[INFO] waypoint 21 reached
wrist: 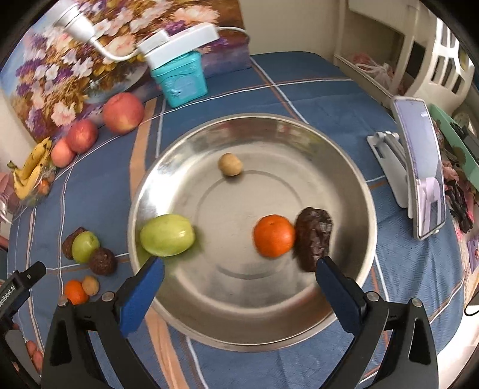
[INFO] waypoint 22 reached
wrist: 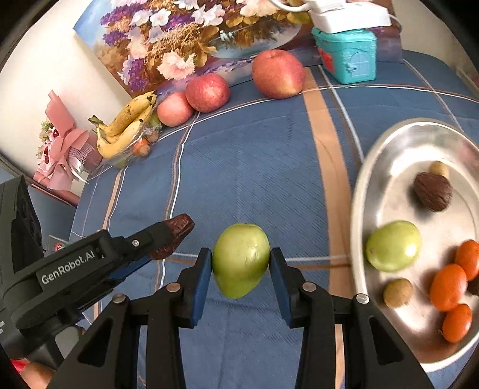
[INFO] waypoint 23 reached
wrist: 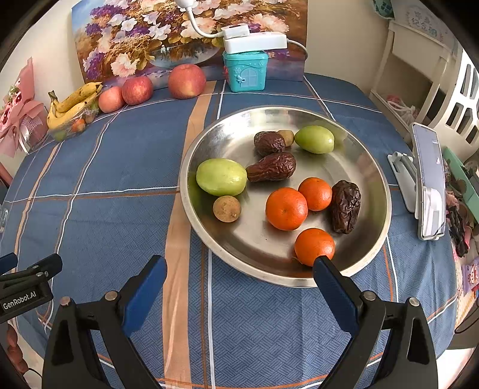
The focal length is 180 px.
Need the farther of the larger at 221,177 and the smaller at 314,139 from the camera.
smaller

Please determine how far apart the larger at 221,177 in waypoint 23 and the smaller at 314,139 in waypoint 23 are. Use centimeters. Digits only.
12.1

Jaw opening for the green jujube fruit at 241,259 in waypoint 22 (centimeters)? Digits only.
3.5

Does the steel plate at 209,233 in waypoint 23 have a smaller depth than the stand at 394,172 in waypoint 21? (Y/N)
Y

